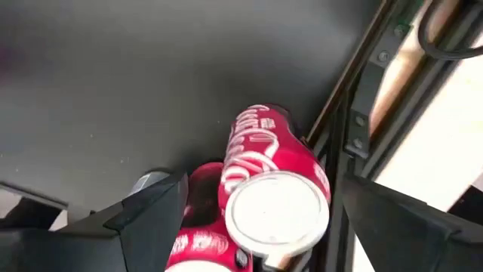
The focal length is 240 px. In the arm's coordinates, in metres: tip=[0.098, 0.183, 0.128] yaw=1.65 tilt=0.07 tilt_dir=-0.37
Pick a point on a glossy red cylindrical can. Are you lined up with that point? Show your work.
Glossy red cylindrical can: at (275, 192)
Going straight down, the gripper lands at: (262, 149)
Error right in the image: about 0.007 m
Error up in the image: about -0.017 m
Image right, in the arm's axes = (cos(yaw), sin(yaw)) = (cos(1.65), sin(1.65)) = (-0.079, 0.997)
Image up, in the arm's axes = (-sin(yaw), cos(yaw)) = (-0.997, -0.079)
Move = error right * image right + error up * image up = 0.007 * (-0.079, 0.997) + (-0.017) * (-0.997, -0.079) = (0.016, 0.008) m
Goal = tip + move = (0.098, 0.183) + (0.016, 0.008) = (0.114, 0.191) m
Distance to move = sqrt(0.016^2 + 0.008^2) = 0.018 m
Lined up (within 0.02 m)? 0.018 < 0.02, so yes
